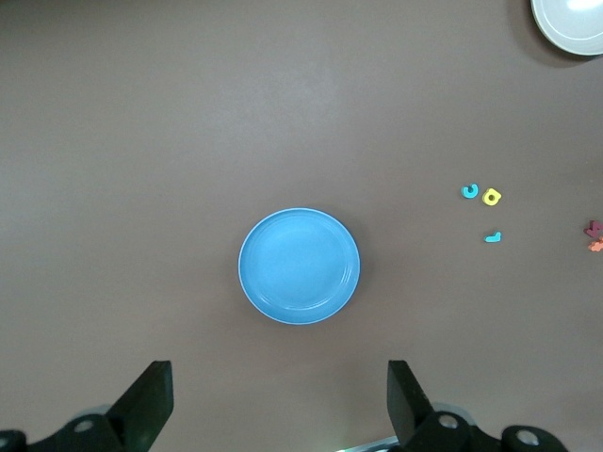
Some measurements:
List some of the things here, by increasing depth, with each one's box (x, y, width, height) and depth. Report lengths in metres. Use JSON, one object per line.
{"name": "blue toy letter", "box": [462, 184, 17, 15], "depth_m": 0.601}
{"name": "yellow toy letter", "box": [482, 188, 19, 18], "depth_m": 0.601}
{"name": "blue plate", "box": [238, 208, 122, 117], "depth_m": 0.615}
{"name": "blue toy letter", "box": [484, 231, 18, 12], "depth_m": 0.615}

